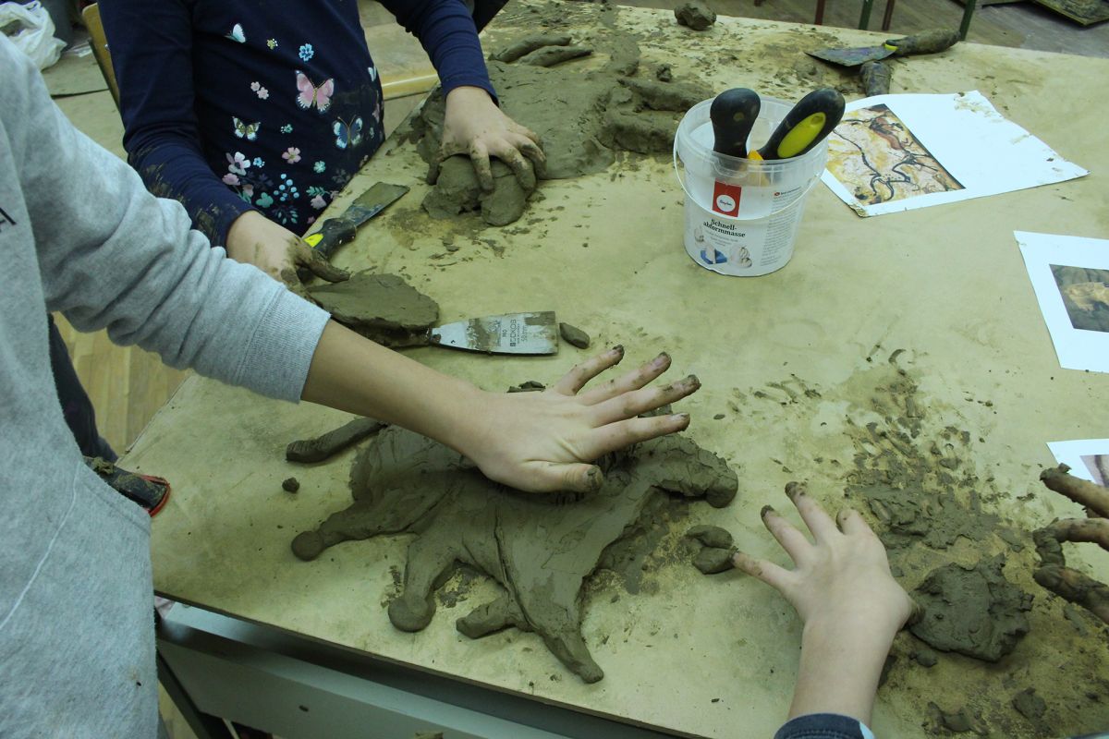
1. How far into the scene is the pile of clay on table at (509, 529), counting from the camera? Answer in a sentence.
Measured from the camera, the pile of clay on table at (509, 529) is 24.5 in away.
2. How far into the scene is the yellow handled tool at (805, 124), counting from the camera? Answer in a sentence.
Measured from the camera, the yellow handled tool at (805, 124) is 28.0 in away.
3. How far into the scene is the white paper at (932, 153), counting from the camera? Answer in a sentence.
Measured from the camera, the white paper at (932, 153) is 35.7 in away.
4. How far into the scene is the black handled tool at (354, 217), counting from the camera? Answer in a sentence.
Measured from the camera, the black handled tool at (354, 217) is 33.6 in away.
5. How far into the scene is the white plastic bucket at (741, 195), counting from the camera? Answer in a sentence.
Measured from the camera, the white plastic bucket at (741, 195) is 29.4 in away.
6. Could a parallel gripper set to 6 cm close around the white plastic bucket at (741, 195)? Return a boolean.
false
